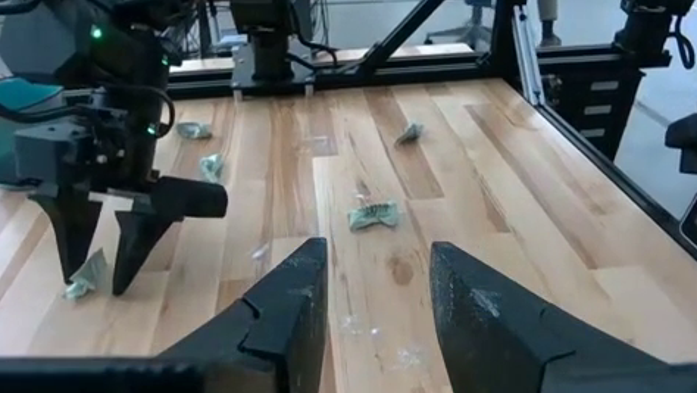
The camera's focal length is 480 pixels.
Input: Estimate depth: the spot at pixel (93, 180). Round it. Spell it out.
Output: thirty-five centimetres
Input: Estimate depth: the spot at pixel (655, 28). Round it. Spell it out.
Output: seventy-two centimetres
Input: Estimate depth: the spot at pixel (546, 270). Round it. Spell it out.
Output: forty centimetres
Input: Estimate depth: the spot at pixel (27, 308). Round it. Spell it out.
Output: thirty-eight centimetres
Input: Estimate depth: the spot at pixel (62, 228). Round it. Spell it out.
Output: thirty-eight centimetres
Input: Estimate depth: the spot at pixel (597, 339). Round it. Spell it out.
Output: six centimetres
Input: Say the depth of the spot at pixel (166, 301). Round it. Spell it out.
Output: thirty-eight centimetres
Input: what's the real distance the spot at pixel (93, 180) to the spot at pixel (546, 270)
Round it. Spell it out.
Output: thirty-seven centimetres
